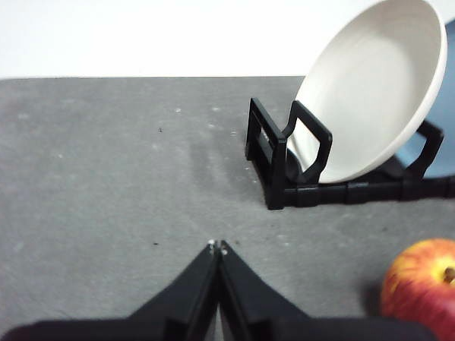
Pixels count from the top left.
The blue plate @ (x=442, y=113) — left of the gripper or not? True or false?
False

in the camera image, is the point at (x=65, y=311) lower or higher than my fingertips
The point at (x=65, y=311) is lower in the camera image.

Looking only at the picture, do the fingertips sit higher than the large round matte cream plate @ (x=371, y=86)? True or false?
False.

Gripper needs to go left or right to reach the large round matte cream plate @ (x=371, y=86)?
Right!

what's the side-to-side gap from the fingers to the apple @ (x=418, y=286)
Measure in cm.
It's 11.5 cm right.

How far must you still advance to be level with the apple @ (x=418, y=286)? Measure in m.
Close to 0.061 m.

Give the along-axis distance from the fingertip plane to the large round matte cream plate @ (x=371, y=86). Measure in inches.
Around 11.2 in forward.

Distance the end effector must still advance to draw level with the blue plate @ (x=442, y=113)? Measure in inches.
Roughly 12.3 in ahead of the tips.

